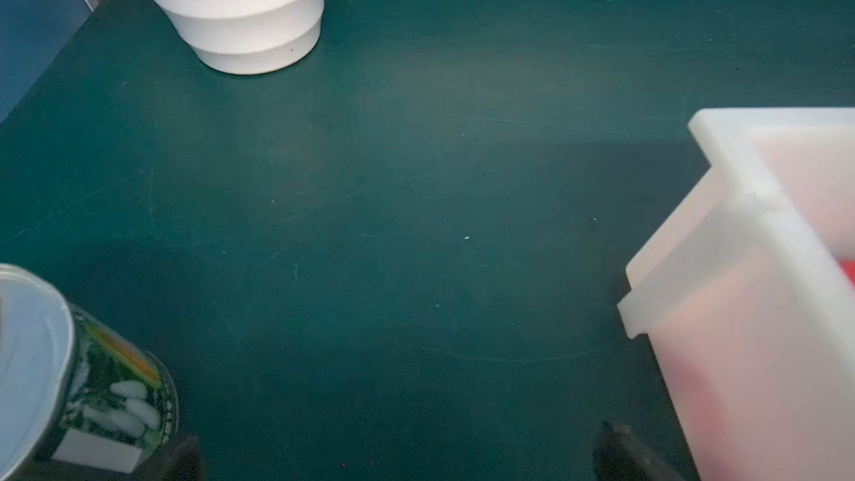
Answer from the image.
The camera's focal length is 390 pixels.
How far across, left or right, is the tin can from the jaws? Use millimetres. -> left 93
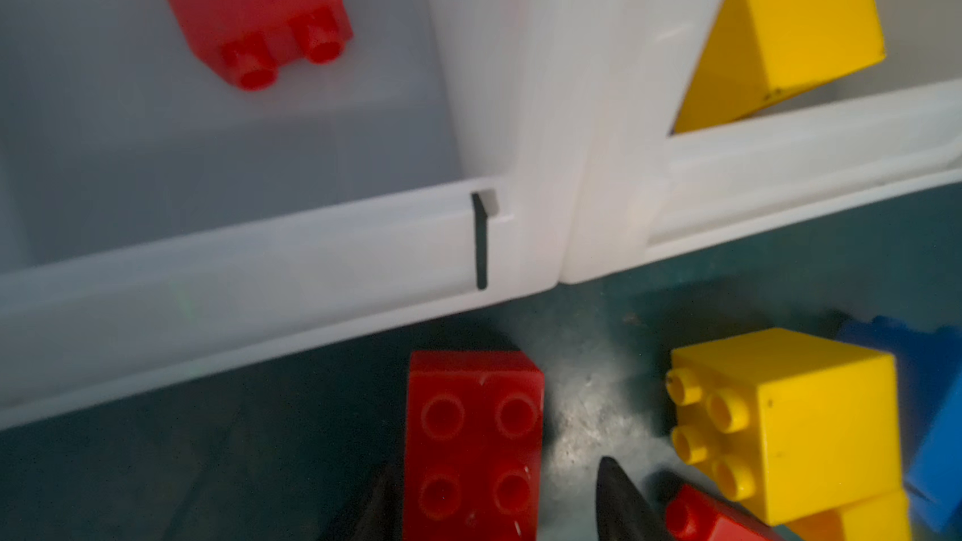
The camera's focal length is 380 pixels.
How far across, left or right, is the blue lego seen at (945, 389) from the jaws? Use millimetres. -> right 122
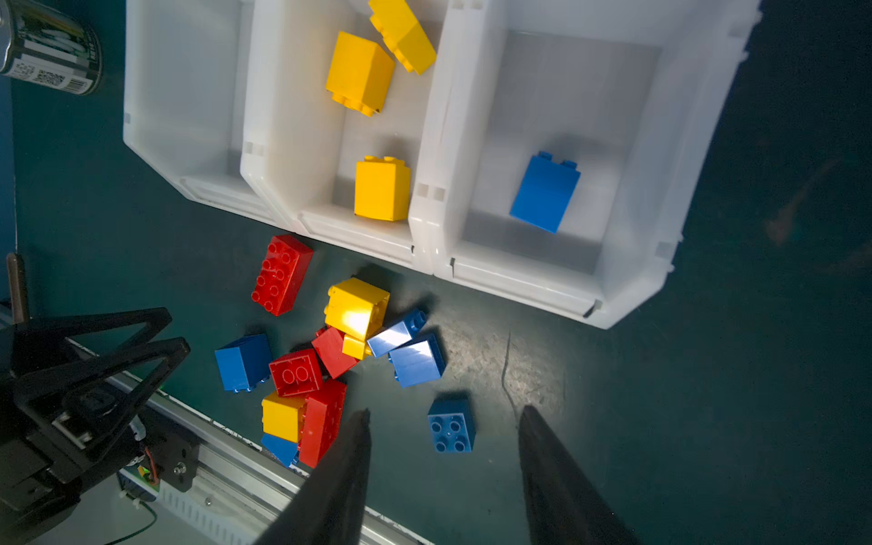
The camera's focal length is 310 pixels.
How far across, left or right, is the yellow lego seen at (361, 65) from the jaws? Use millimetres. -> left 50
